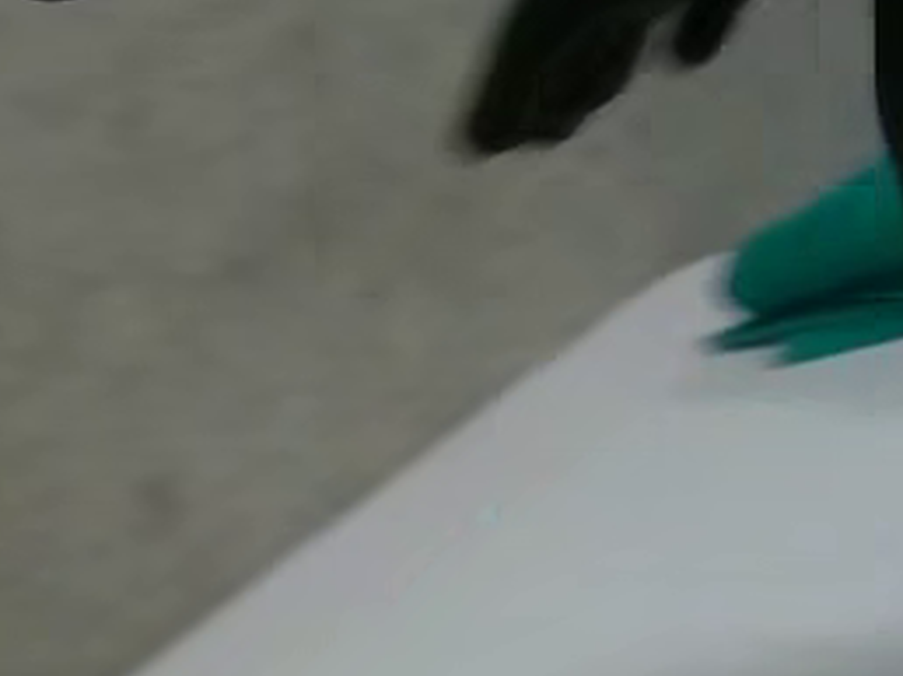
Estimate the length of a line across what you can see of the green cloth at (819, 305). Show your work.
True size ≈ 7.1 cm
Opposite edges: (792, 214), (834, 355)
Apparent size = sqrt((834 - 792)^2 + (355 - 214)^2) = 147 px
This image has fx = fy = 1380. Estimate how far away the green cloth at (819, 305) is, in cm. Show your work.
Distance = focal length * true size / apparent size = 1380 * 7.1 / 147 = 66.7 cm
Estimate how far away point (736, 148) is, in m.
1.029
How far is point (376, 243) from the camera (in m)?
0.852
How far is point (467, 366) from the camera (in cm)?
88.5
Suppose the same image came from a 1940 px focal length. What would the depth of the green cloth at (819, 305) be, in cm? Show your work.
Distance = focal length * true size / apparent size = 1940 * 7.1 / 147 = 93.7 cm
